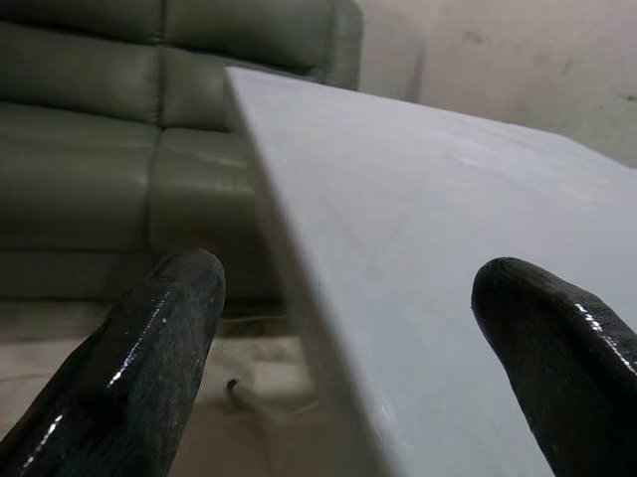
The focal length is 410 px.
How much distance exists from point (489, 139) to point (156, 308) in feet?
2.162

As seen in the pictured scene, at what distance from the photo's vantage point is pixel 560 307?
0.072 m

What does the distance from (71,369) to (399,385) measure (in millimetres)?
118

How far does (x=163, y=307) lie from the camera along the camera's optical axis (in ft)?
0.228

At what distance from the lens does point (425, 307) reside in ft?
0.644

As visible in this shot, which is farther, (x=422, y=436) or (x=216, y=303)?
(x=422, y=436)

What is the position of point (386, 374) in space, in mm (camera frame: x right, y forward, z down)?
(23, 155, 53)

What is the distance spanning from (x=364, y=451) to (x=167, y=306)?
0.334 ft

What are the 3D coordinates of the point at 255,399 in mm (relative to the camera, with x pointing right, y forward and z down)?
(-156, 893, 362)

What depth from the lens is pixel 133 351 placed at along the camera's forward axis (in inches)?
2.39

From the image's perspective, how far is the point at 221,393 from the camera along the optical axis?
0.899 metres

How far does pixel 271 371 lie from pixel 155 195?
48.9cm

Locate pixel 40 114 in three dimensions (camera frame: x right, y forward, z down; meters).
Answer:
(-0.711, 1.000, -0.302)

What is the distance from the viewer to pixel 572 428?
68mm

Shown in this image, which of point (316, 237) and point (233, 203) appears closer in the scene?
point (316, 237)

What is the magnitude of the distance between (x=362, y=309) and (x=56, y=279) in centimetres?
96.0

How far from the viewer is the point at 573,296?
2.87 inches

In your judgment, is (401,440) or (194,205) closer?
(401,440)

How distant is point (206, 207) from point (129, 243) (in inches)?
7.40

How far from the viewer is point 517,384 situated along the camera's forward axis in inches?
3.29

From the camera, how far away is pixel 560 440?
0.071m

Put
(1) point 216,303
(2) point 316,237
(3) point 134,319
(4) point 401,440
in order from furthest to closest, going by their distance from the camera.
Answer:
(2) point 316,237, (4) point 401,440, (1) point 216,303, (3) point 134,319

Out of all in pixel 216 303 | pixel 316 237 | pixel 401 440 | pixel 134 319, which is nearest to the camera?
pixel 134 319
